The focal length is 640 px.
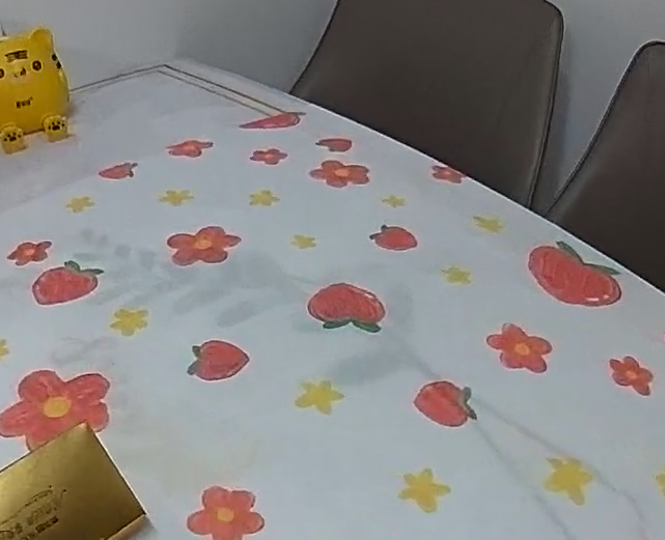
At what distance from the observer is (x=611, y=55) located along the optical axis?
0.91 m

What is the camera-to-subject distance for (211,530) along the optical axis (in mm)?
269

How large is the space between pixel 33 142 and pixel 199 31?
1.229ft

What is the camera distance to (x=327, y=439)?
0.32 meters

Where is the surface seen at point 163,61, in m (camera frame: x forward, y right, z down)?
(0.881, -0.231, -0.314)

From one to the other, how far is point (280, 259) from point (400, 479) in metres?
0.20

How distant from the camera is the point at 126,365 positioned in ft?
1.16

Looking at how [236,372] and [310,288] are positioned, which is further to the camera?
[310,288]

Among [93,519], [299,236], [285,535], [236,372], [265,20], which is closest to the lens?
[93,519]

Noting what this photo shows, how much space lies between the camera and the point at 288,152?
60.7 centimetres

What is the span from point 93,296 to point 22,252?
0.10 m

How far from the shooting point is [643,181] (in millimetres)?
791

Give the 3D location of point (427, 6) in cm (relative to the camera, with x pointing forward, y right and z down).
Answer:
(94.0, 16.0, -41.8)

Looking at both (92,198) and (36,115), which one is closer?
(92,198)

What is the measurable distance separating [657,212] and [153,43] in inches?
28.52

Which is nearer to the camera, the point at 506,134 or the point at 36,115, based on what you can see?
the point at 36,115

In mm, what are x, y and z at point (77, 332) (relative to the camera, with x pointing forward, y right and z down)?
(376, -159, 35)

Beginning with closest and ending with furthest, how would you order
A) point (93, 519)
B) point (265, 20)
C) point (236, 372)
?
1. point (93, 519)
2. point (236, 372)
3. point (265, 20)

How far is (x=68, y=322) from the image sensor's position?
0.38m

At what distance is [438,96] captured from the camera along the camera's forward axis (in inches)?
37.04

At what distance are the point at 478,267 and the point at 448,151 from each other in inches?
19.96

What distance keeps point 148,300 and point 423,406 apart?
0.19m

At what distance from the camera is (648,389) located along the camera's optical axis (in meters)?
0.38
